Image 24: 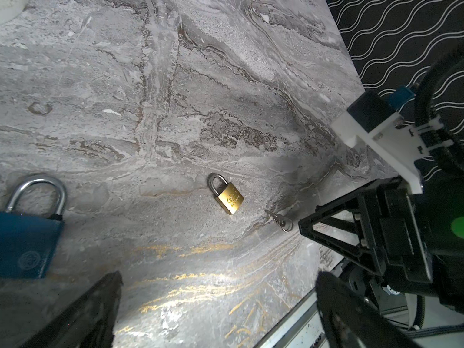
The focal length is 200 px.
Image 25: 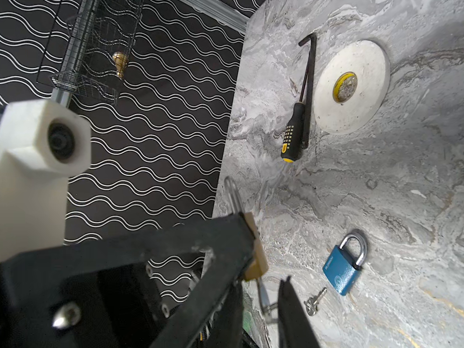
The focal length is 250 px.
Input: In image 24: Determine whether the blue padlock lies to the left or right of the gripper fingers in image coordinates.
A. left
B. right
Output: A.
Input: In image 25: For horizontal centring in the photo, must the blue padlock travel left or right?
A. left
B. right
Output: A.
